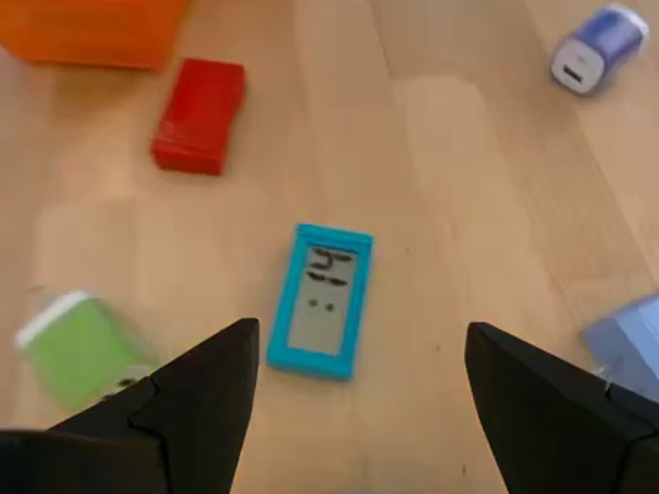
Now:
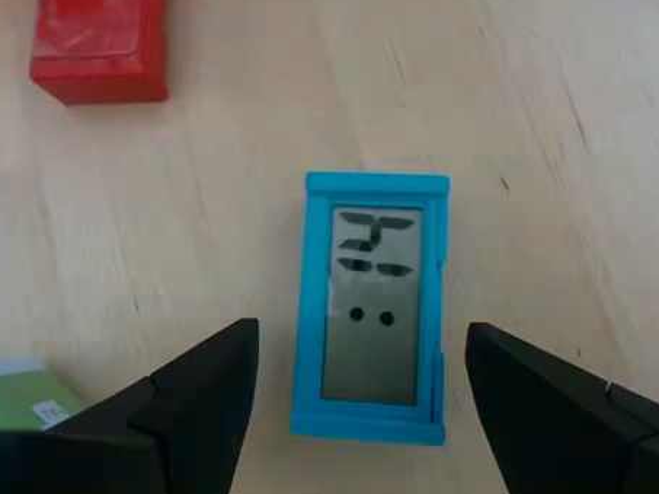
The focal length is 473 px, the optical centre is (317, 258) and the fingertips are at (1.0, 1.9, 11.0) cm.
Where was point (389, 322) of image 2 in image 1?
[330, 310]
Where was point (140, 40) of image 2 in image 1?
[215, 140]
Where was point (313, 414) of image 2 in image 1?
[280, 354]
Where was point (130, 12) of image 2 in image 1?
[211, 125]
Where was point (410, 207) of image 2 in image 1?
[351, 250]
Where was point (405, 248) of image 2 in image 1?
[345, 271]
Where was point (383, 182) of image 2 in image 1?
[338, 234]
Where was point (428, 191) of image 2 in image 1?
[362, 242]
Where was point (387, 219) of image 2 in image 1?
[337, 254]
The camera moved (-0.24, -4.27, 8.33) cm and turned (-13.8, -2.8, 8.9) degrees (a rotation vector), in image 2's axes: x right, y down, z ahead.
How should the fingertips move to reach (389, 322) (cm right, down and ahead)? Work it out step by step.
Match in image 1: (330, 310)
Lens distortion: small
With the camera's turn undone = (330, 310) rotated by (13.8, 2.8, -8.9) degrees = (352, 191)
Shift in y = 191 - 322 = -131 px
Pixels from centre = 191 - 258 = -67 px
Depth = (focal length * move down - pixels from centre * move ahead) / shift = (473 * (-4.27) - (-67) * 8.33) / (-131) = (-2019.71 - (-558.11)) / (-131) = -1461.6 / (-131) = 11.2 cm
Right of the camera = (x - centre x) * depth / focal length = (389 - 317) * 11.2 / 473 = 1.7 cm
Down from the camera = (y - centre y) * depth / focal length = (322 - 258) * 11.2 / 473 = 1.5 cm
Offset = (right, down, depth) - fingertips = (1.7, 1.5, 11.2) - (1.0, 1.9, 11.0) = (0.7, -0.4, 0.2) cm
Between the fingers? yes
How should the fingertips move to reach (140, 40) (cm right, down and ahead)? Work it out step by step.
Match in image 1: (215, 140)
Lens distortion: small
With the camera's turn undone = (215, 140) rotated by (13.8, 2.8, -8.9) degrees = (203, 29)
Shift in x = 203 - 140 = 63 px
Pixels from centre = 203 - 317 = -114 px
Depth = (focal length * move right - pixels from centre * move ahead) / shift = (473 * (-0.24) - (-114) * 8.33) / 63 = (-113.52 - (-949.62)) / 63 = 836.1 / 63 = 13.3 cm
Right of the camera = (x - centre x) * depth / focal length = (140 - 317) * 13.3 / 473 = -5.0 cm
Down from the camera = (y - centre y) * depth / focal length = (40 - 258) * 13.3 / 473 = -6.1 cm
Offset = (right, down, depth) - fingertips = (-5.0, -6.1, 13.3) - (1.0, 1.9, 11.0) = (-6.0, -8.0, 2.3) cm
Between the fingers? no
